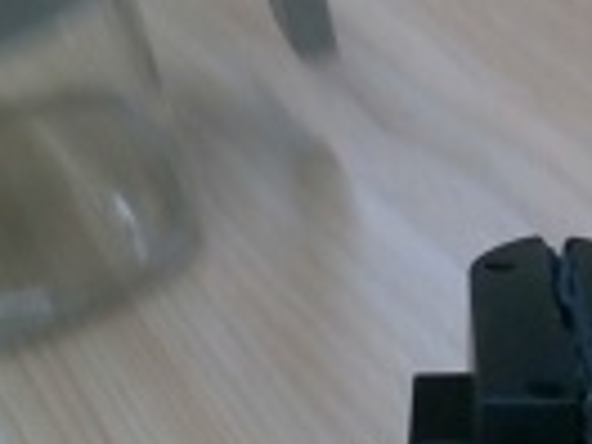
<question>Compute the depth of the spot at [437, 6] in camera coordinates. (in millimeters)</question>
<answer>259 mm.</answer>
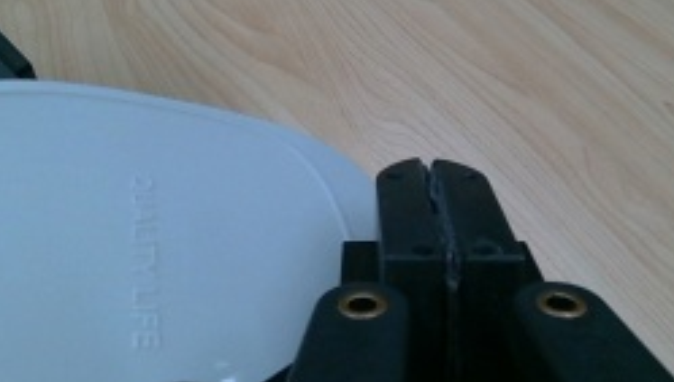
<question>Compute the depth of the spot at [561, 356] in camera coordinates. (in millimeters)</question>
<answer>61 mm.</answer>
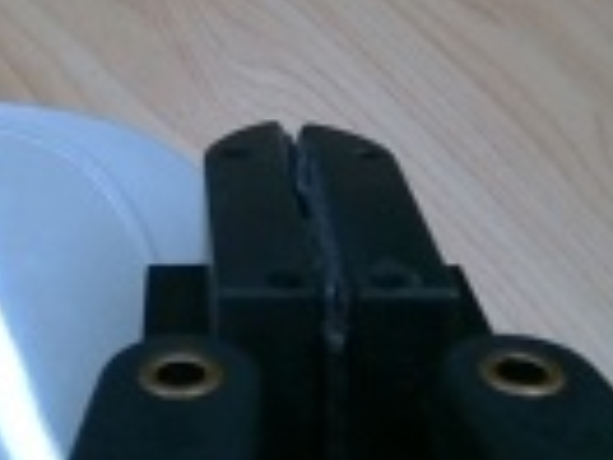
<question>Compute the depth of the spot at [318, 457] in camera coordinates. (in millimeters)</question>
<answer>85 mm.</answer>
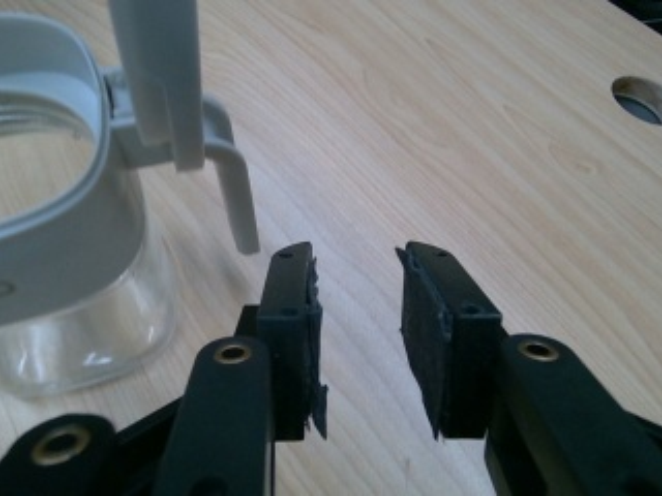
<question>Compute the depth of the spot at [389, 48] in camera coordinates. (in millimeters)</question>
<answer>308 mm.</answer>
